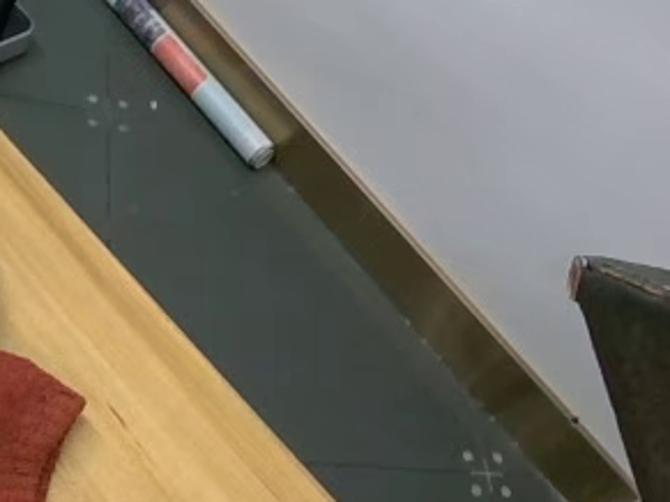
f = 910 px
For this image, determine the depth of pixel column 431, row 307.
Around 1207 mm.

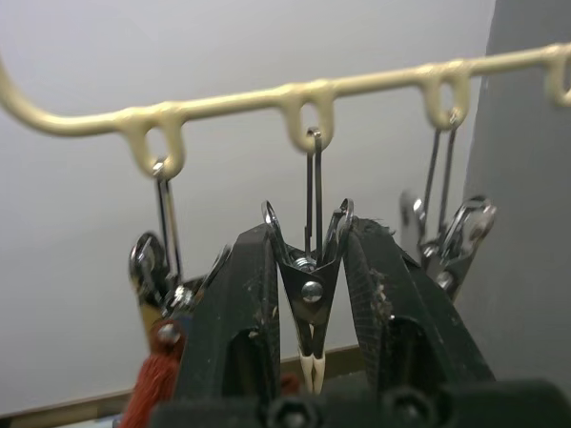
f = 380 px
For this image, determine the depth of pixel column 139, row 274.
Around 104 mm.

